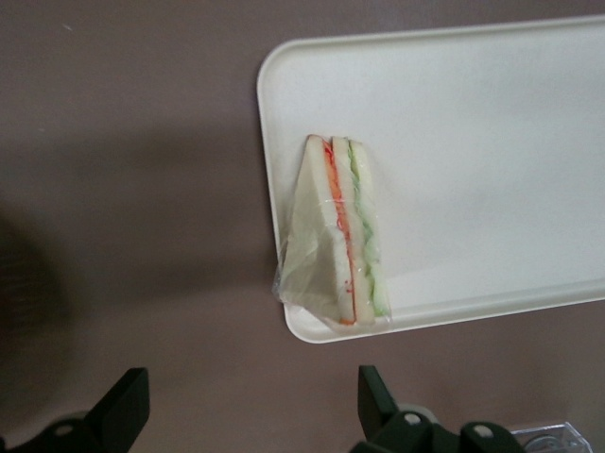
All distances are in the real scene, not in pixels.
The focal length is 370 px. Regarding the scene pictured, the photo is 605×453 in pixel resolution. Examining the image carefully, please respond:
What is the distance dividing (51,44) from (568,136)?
16.63 inches

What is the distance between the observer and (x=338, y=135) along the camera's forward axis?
302 mm

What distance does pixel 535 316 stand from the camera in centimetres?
39.2

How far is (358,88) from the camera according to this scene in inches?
11.45

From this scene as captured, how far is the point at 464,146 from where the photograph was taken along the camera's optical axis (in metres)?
0.317

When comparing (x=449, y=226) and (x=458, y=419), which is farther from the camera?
(x=458, y=419)

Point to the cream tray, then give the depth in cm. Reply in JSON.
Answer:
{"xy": [473, 122], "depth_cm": 31.1}

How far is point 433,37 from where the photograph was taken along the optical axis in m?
0.284

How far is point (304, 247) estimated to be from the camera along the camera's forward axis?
11.35 inches

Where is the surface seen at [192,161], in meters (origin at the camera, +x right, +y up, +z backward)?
(-0.091, 0.056, -0.296)

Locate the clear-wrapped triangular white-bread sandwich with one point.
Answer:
[342, 235]

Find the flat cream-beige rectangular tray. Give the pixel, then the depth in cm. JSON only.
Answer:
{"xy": [473, 141], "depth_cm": 31.6}

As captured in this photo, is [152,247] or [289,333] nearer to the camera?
[152,247]

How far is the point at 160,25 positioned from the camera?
26.1 cm

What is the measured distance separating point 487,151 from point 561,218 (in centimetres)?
11.1

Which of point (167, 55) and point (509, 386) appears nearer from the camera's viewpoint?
point (167, 55)

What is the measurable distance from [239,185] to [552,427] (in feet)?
1.583

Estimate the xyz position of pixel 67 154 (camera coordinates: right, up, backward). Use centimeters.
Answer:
(-18.5, 6.0, -28.3)

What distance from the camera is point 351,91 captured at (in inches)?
11.46

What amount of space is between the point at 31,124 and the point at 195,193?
0.128 metres
